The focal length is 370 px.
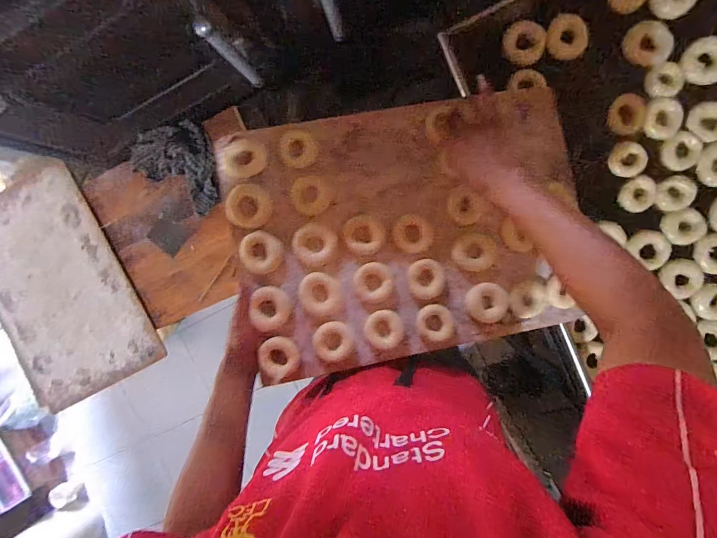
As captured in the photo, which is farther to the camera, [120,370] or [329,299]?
[120,370]

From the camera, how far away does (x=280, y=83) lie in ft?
2.71

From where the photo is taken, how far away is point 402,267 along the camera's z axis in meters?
0.63

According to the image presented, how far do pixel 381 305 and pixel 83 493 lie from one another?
2.06 metres

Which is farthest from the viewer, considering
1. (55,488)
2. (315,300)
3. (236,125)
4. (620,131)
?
(55,488)

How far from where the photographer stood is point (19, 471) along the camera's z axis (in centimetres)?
159.2

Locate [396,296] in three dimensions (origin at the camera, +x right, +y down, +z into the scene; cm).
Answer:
(6.6, 4.7, 63.3)

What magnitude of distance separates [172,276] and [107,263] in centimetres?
17.9

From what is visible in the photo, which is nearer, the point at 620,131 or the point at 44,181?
the point at 620,131

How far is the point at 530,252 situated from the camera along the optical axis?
63.4 cm

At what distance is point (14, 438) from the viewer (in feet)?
5.33

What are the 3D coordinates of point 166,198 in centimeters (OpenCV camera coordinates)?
(-52.8, -19.4, 100.9)

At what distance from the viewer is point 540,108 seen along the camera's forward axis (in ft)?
2.17

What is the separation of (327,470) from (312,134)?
49.4 cm

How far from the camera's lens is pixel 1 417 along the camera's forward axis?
158.4 cm

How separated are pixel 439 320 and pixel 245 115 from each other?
0.73m

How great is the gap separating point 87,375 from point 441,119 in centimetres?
115.4

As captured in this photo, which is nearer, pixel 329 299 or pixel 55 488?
pixel 329 299

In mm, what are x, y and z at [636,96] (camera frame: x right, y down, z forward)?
(520, -322, 686)

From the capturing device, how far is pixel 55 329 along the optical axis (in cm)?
107.8

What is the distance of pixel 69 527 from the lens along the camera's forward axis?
1692 mm

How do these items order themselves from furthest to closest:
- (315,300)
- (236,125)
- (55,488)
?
1. (55,488)
2. (236,125)
3. (315,300)

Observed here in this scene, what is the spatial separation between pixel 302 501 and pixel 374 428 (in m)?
0.12
